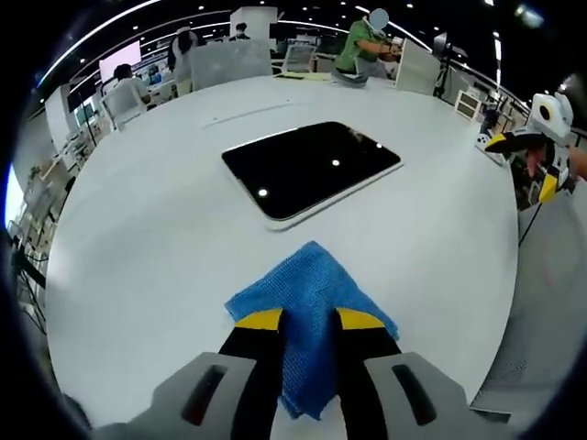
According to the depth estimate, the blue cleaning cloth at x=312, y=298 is 11.9 cm from the camera.
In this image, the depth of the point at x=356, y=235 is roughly 17.7 cm.
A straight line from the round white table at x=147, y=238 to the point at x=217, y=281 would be 10.8 cm long.
